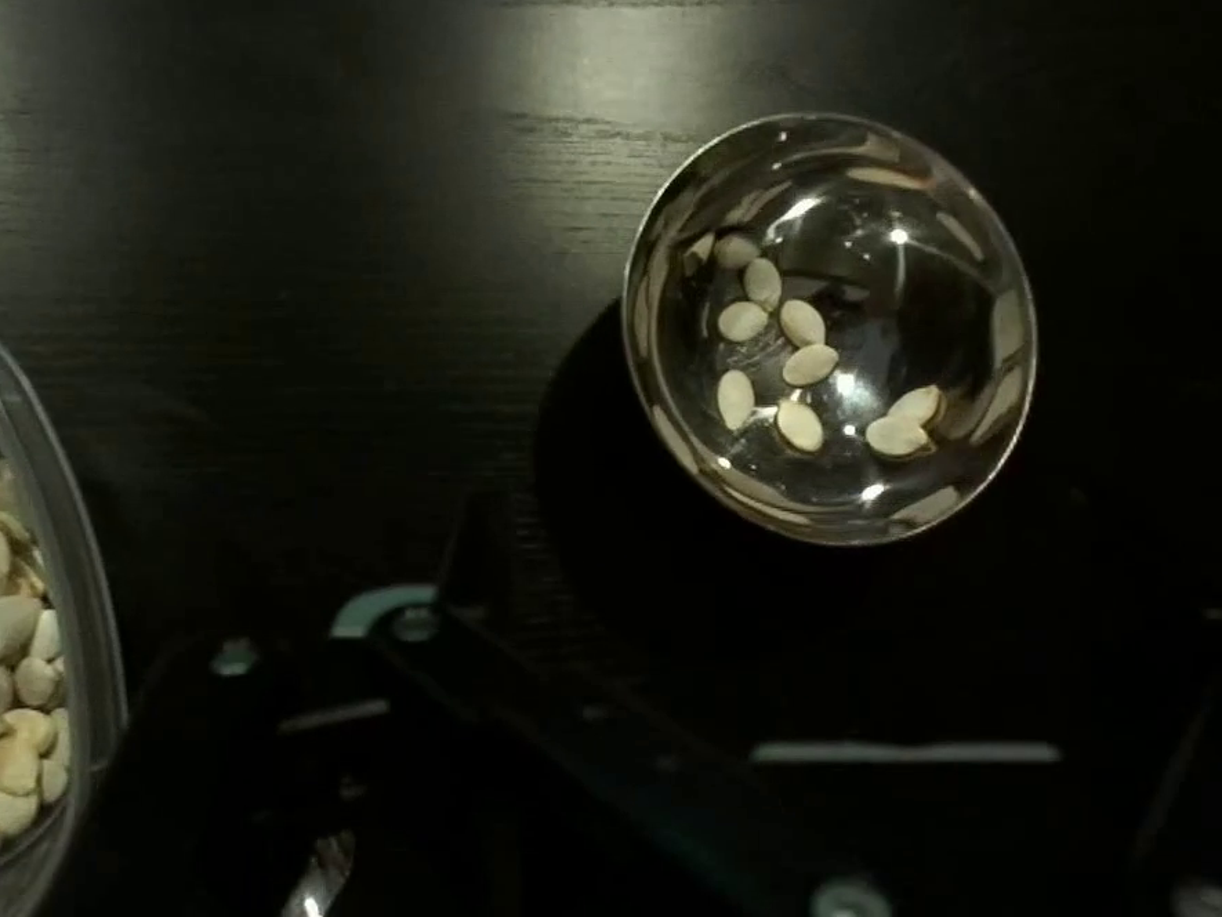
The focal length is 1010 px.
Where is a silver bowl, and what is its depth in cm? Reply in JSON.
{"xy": [874, 228], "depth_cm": 31.2}
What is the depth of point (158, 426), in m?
0.298
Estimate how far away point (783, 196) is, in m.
0.313
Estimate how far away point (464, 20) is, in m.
0.333
